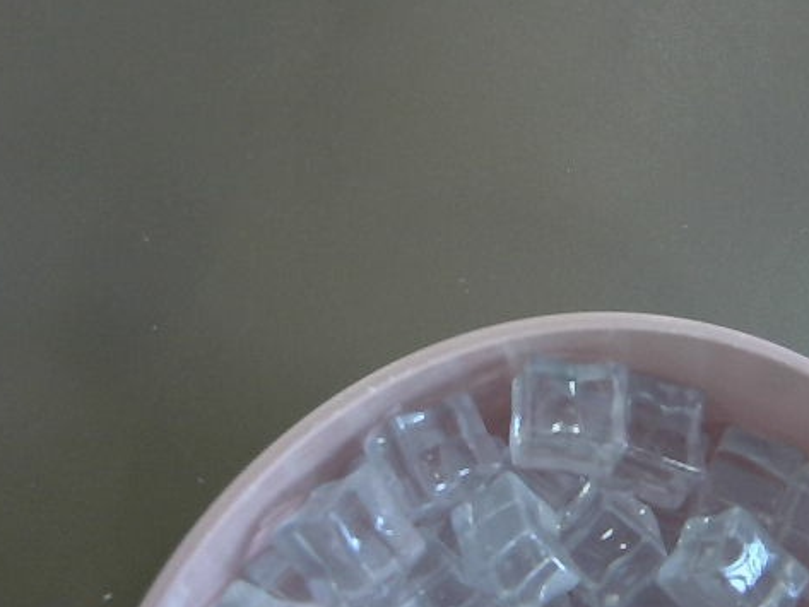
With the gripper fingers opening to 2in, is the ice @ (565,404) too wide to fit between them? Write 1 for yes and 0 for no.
0
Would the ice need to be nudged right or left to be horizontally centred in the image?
left
